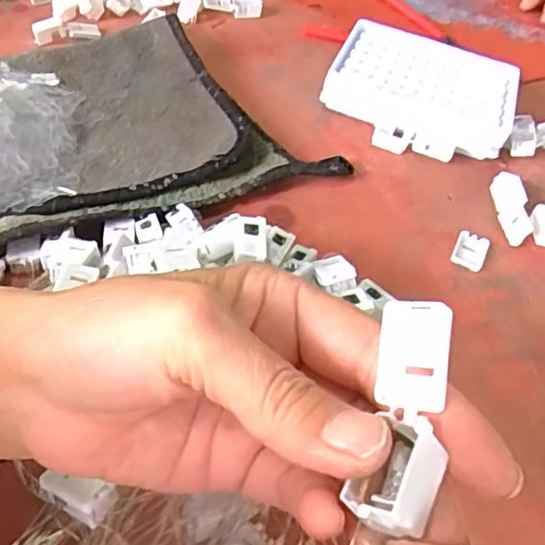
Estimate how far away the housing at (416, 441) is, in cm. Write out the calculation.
Edges: (435, 301), (381, 534)
Actual size ≈ 5.8 cm
Size in pixels = √((435 − 381)² + (534 − 301)²) = 239 px
Focal length ≈ 610 px
Depth = focal length × actual size ÷ size in pixels = 610 × 5.8 ÷ 239 = 14.8 cm
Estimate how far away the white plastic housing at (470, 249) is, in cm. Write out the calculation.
Edges: (477, 234), (463, 268)
Actual size ≈ 2.2 cm
Size in pixels = √((477 − 463)² + (268 − 234)²) = 37 px
Depth = focal length × actual size ÷ size in pixels = 610 × 2.2 ÷ 37 = 36.3 cm
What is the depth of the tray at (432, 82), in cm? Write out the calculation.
Edges: (328, 69), (512, 128)
Actual size ≈ 14.8 cm
Size in pixels = √((512 − 328)² + (128 − 69)²) = 193 px
Depth = focal length × actual size ÷ size in pixels = 610 × 14.8 ÷ 193 = 46.8 cm
